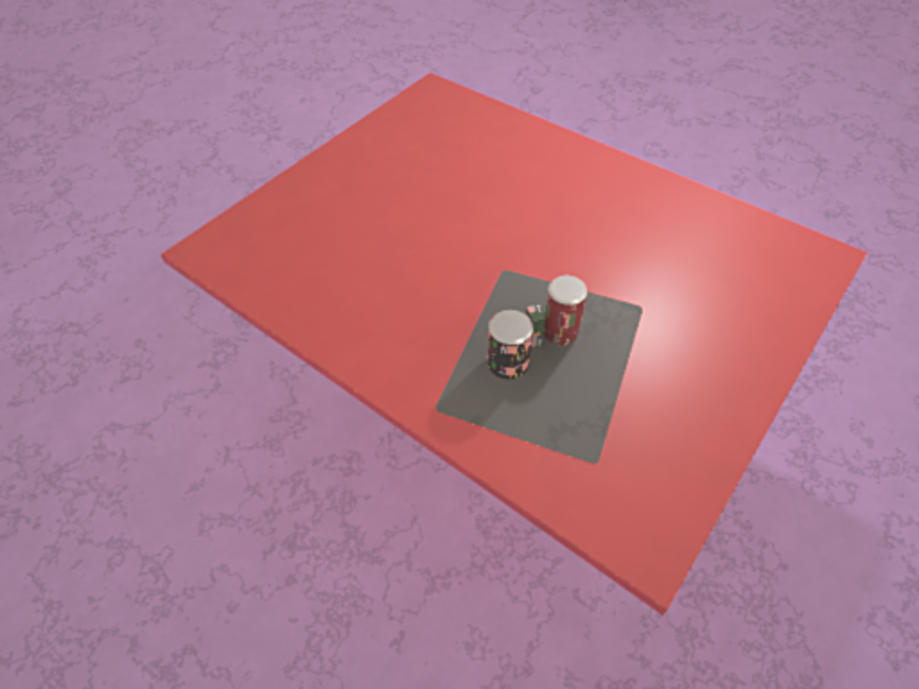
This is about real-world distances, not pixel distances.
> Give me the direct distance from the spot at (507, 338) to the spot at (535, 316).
4 in
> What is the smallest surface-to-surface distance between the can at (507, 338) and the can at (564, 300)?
2 in
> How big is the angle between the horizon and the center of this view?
53°
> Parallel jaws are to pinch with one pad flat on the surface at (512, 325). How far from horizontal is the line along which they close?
90°
